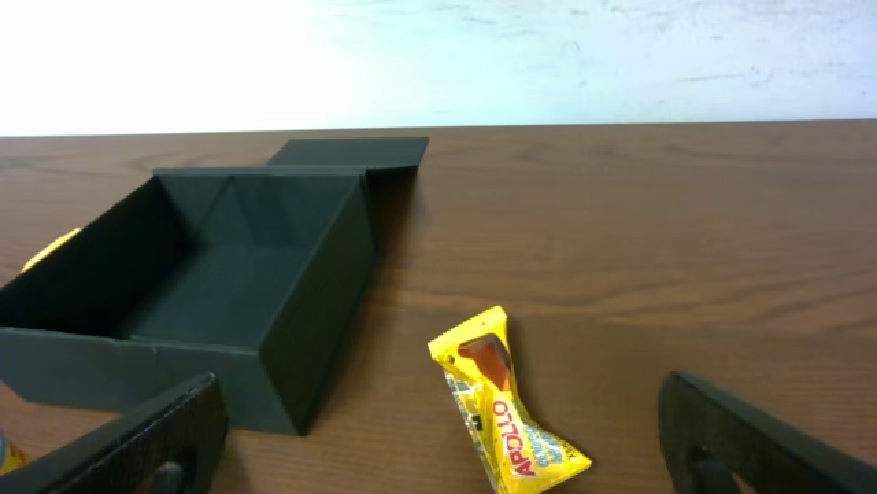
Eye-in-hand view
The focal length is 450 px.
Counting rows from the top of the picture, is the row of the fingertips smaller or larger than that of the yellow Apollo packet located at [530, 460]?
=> smaller
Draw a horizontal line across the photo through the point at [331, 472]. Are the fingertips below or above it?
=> above
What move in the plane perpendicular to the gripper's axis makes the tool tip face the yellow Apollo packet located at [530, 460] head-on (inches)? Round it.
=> 2 inches to the right, 5 inches down
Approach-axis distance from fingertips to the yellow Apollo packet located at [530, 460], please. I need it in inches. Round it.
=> 3 inches
